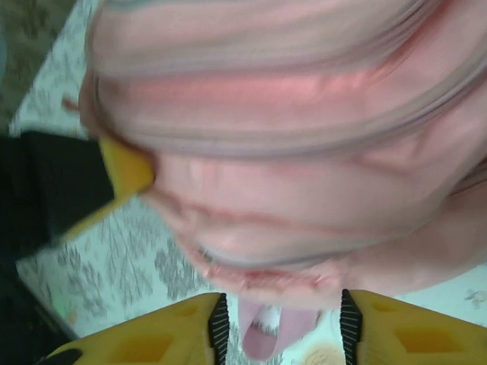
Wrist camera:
Which side of the image would the pink strap at pixel (261, 345) move toward on its way to the pink student bag at pixel (348, 120), the left or the right?
A) left
B) right
B
compared to the pink student bag at pixel (348, 120), is the pink strap at pixel (261, 345) closer to or farther from the camera?
A) closer
B) farther
B
For the pink strap at pixel (261, 345) to reach the pink student bag at pixel (348, 120), which vertical direction in the image does it need to move?
A) up
B) down
A
